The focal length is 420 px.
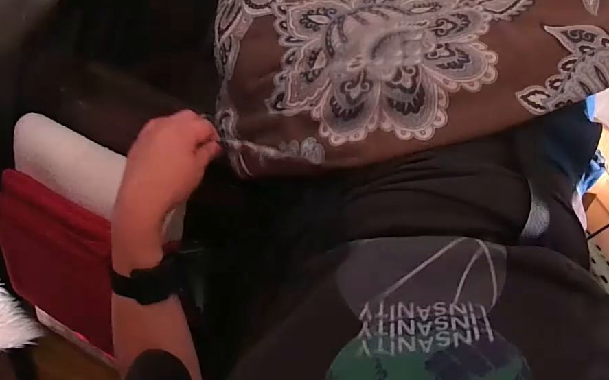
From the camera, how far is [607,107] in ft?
3.371

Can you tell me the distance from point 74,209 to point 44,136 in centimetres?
12.3

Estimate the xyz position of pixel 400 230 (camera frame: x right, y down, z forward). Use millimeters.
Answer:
(74, 33, 326)

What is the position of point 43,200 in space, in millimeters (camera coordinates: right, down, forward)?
(-336, 32, 464)

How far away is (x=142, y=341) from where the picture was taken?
1.316ft

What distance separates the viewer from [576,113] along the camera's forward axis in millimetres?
391

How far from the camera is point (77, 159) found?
48.9 cm

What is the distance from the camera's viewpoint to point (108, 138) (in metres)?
0.530

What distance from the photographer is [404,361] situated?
0.244 metres

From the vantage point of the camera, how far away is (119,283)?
0.389 meters

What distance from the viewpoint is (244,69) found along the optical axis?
469mm

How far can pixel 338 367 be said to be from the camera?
0.809 ft

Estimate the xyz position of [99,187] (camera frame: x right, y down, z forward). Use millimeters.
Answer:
(-252, 9, 476)
